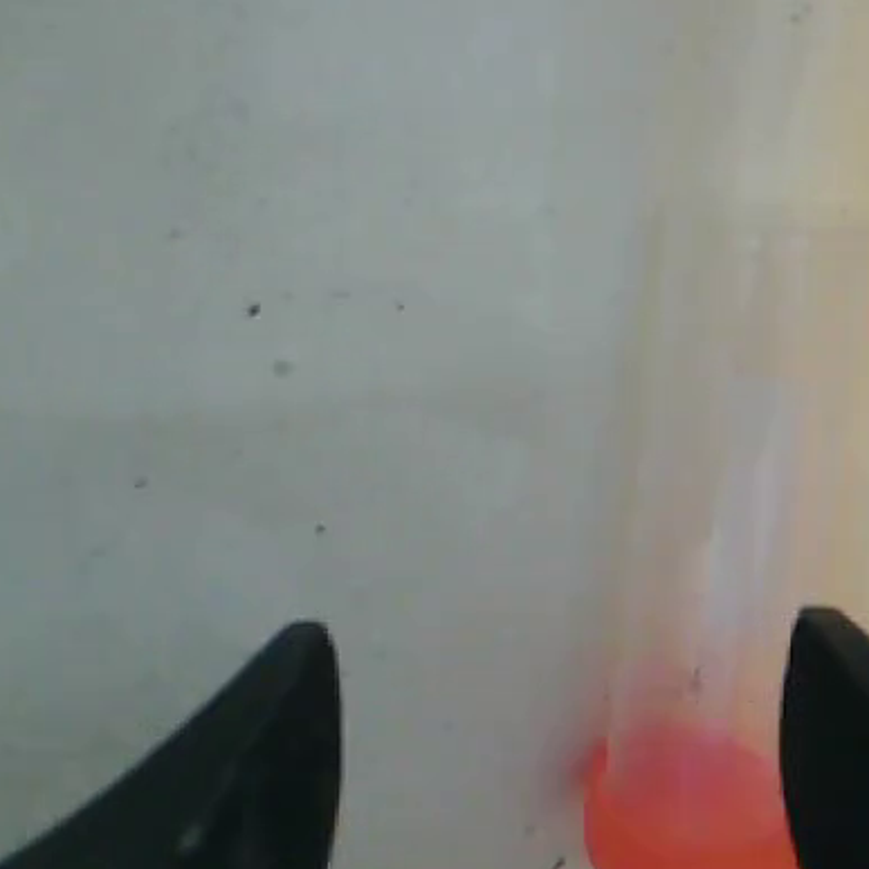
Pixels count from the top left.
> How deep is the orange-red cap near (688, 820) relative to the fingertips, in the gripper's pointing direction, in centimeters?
3.4
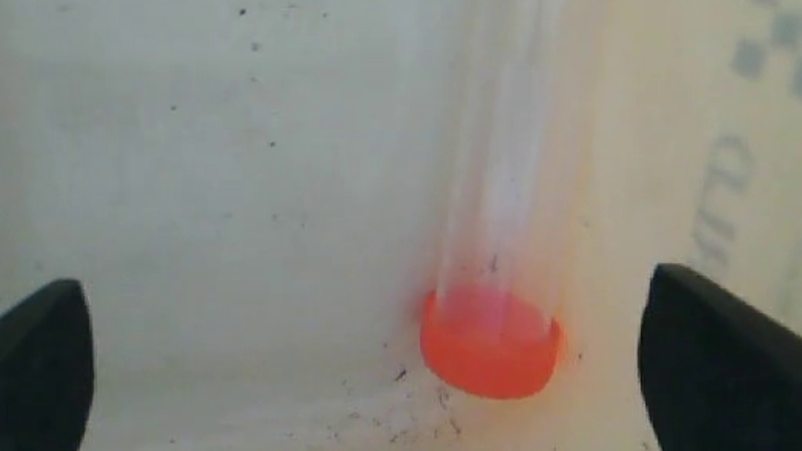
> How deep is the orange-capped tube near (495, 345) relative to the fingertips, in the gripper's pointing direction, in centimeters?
5.8
